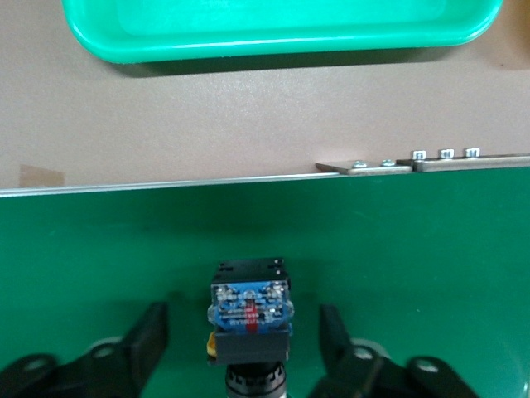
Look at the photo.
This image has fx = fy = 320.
Estimate how far the button seen at x=248, y=318 sits to the left or right of the gripper tips. In centimeters, please.
Answer: 0.3 right
